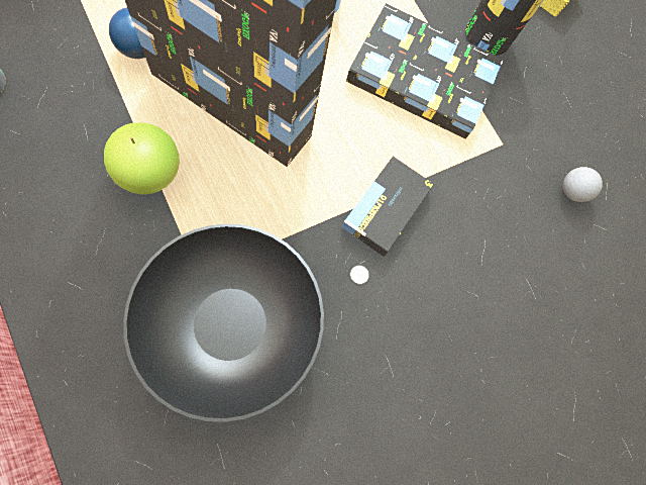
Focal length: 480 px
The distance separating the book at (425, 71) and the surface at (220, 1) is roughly 30.9 centimetres.
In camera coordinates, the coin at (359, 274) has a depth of 54.3 centimetres.
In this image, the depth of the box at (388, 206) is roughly 54.9 centimetres.
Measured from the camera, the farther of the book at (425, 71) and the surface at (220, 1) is the book at (425, 71).
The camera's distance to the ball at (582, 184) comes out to 56.9 centimetres.
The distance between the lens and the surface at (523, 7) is 56.7 centimetres.
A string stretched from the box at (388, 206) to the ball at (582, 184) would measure 23.8 centimetres.
